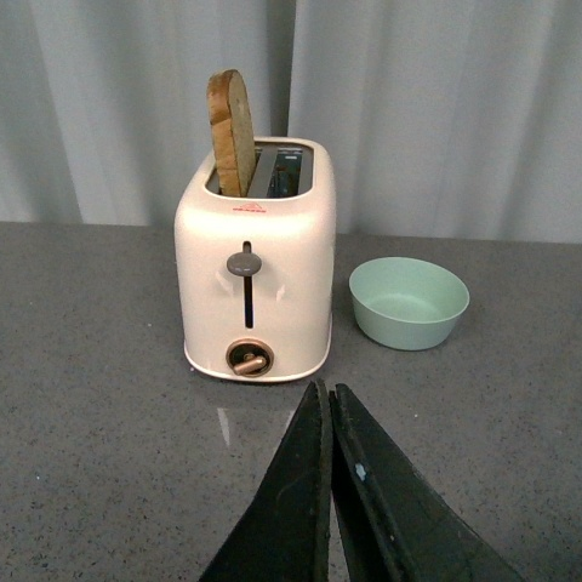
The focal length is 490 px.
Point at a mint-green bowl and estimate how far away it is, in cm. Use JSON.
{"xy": [409, 302], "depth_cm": 53.1}
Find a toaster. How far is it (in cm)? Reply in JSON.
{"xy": [255, 279], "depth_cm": 35.2}
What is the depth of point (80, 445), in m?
0.37
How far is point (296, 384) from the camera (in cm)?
43.3
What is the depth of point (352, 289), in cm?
47.9
